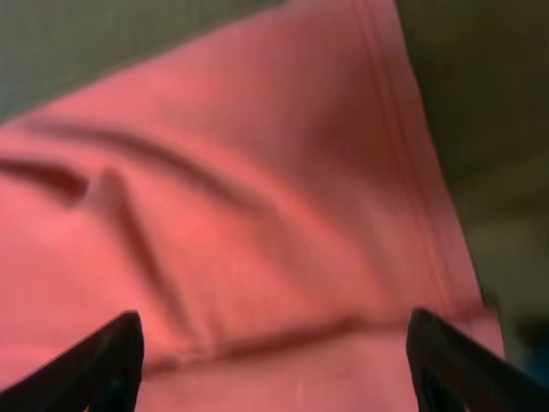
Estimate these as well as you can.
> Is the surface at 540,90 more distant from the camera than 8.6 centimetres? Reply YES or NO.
YES
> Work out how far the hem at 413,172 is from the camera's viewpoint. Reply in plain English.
About 18.6 centimetres from the camera.
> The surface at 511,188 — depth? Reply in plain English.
Depth: 17.7 centimetres.
